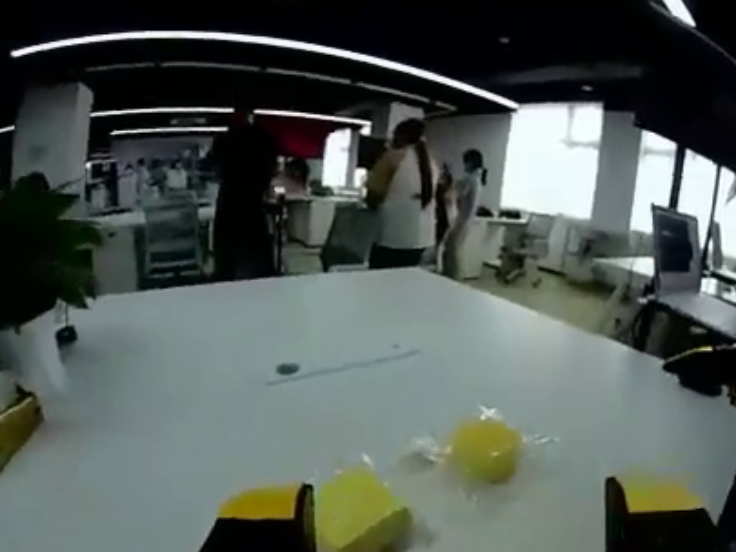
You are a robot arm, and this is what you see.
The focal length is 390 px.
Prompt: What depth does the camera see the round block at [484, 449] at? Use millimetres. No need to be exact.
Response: Approx. 363 mm.

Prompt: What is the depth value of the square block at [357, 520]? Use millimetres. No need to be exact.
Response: Approx. 269 mm.

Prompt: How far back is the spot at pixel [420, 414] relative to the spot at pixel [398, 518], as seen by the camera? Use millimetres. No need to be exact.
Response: Approx. 213 mm.

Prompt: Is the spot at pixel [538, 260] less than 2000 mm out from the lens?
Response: Nope.

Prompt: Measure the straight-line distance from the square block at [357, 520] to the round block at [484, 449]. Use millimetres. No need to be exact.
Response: Approx. 165 mm.

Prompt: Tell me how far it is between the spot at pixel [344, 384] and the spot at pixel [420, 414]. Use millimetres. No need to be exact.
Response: Approx. 133 mm.

